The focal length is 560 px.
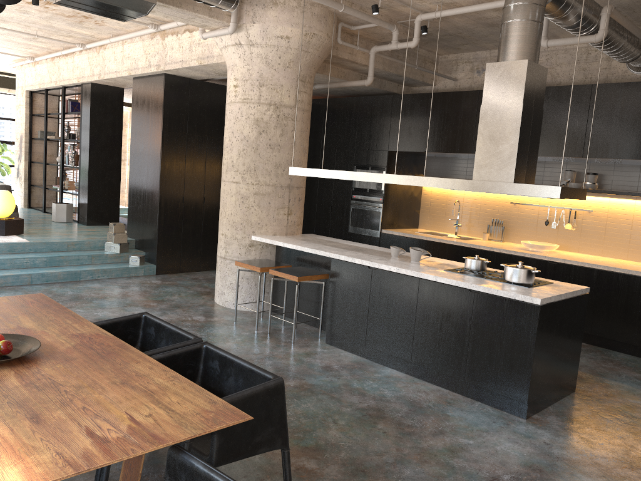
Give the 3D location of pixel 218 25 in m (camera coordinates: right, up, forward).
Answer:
(-1.17, 2.45, 6.35)

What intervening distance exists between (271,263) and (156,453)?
307cm

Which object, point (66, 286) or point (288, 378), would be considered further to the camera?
point (66, 286)

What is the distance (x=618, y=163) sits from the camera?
7142 mm

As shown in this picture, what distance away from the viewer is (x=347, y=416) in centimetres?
407

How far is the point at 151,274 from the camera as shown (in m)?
8.45

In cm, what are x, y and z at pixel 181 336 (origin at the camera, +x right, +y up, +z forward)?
(-84, -58, 334)

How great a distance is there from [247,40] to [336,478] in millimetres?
4912

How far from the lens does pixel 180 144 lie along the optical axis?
27.9ft

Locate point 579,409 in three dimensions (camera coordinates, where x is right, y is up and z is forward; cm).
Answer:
(212, -138, 454)

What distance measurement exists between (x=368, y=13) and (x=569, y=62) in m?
2.95

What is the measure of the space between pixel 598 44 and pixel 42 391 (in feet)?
19.7

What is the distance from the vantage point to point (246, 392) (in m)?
2.57

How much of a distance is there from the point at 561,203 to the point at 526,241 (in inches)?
28.2

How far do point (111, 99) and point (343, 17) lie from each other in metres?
5.30

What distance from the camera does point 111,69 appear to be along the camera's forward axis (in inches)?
358

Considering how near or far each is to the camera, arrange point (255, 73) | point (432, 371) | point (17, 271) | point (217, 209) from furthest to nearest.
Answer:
point (217, 209) → point (17, 271) → point (255, 73) → point (432, 371)

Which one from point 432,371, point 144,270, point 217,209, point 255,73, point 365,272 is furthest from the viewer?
point 217,209

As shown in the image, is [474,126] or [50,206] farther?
[50,206]

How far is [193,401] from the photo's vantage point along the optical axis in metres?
2.33

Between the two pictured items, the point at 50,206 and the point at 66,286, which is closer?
the point at 66,286

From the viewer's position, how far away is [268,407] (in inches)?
105

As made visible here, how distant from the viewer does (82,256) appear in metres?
8.02
